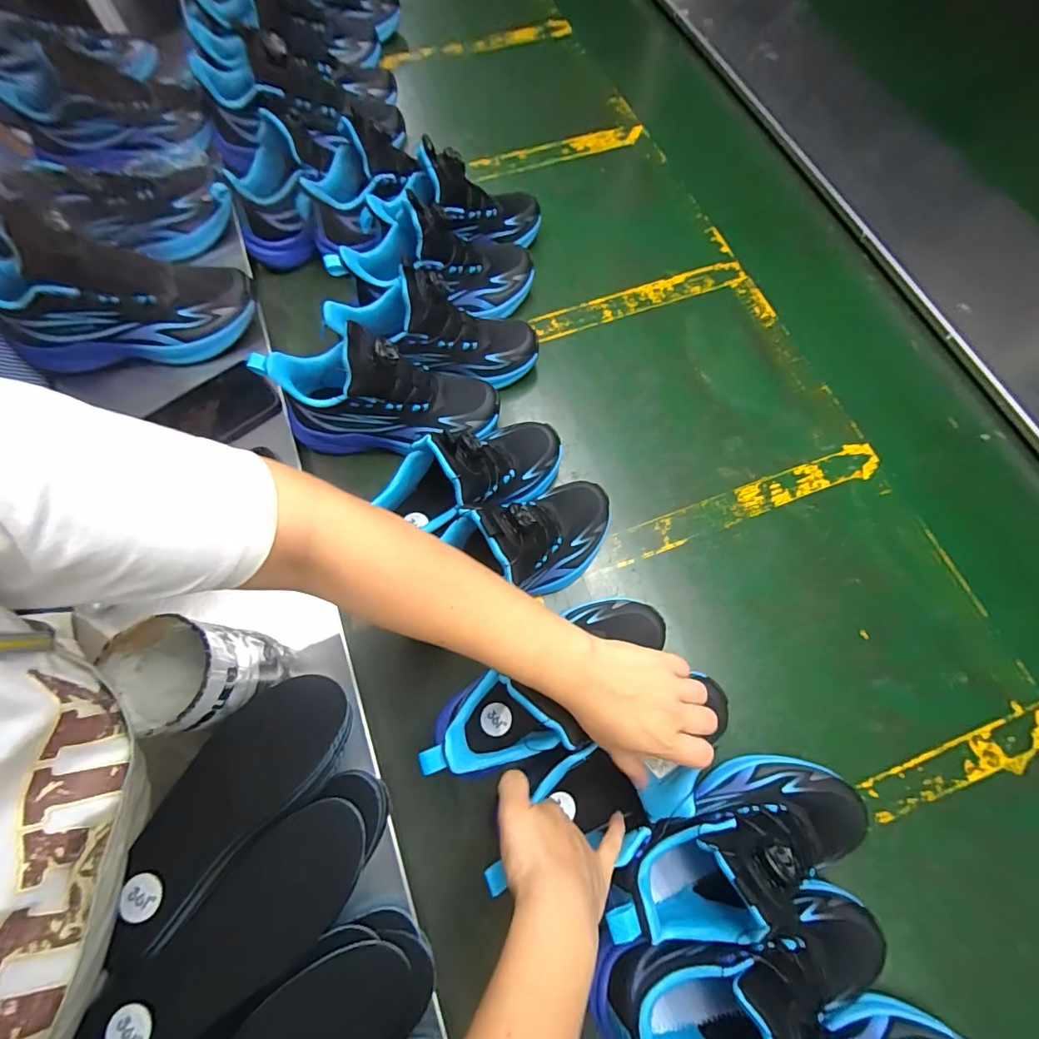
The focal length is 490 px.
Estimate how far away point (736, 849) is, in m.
0.331
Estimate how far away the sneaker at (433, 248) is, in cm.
54.6
